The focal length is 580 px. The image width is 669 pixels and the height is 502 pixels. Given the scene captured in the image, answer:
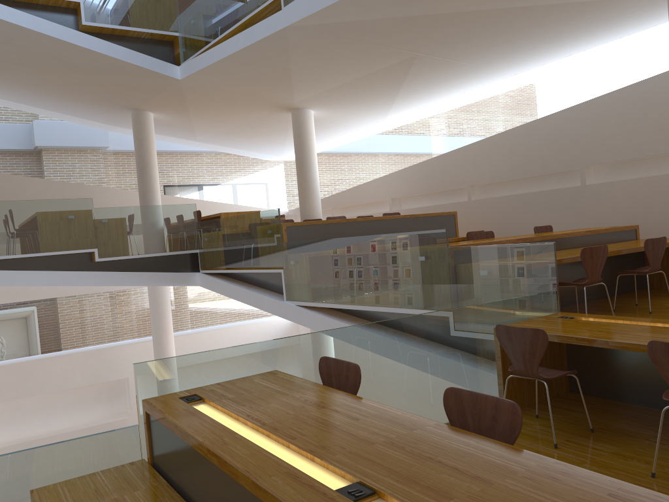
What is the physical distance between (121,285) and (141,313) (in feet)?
16.4

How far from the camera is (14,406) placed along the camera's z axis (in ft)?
40.6

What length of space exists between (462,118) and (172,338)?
23.7 feet

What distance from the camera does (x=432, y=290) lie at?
18.2 ft

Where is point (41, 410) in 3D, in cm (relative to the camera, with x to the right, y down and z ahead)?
(-640, 348, 1266)

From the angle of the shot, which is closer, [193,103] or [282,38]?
[282,38]

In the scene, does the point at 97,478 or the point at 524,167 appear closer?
the point at 97,478

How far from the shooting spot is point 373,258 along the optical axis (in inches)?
243

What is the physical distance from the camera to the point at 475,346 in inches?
161

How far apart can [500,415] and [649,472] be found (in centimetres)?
141

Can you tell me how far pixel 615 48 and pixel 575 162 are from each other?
5.17 feet

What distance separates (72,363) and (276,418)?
1173cm

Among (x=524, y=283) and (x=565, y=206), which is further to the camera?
(x=565, y=206)

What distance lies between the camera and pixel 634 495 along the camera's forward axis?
1.50 meters

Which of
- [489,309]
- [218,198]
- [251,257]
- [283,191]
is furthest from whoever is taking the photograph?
[283,191]

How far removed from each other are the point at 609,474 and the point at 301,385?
165 cm

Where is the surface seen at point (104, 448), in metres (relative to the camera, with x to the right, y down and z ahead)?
(-1.16, 0.99, 2.91)

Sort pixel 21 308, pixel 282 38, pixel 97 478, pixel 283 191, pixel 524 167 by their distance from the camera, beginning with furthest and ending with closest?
1. pixel 283 191
2. pixel 21 308
3. pixel 524 167
4. pixel 282 38
5. pixel 97 478

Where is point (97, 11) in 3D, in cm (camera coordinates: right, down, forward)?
(-363, -366, 887)

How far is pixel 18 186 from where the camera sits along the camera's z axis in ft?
39.9

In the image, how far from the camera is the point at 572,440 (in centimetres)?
346

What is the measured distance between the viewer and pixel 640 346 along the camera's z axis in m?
3.19

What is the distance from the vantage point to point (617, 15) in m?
6.89
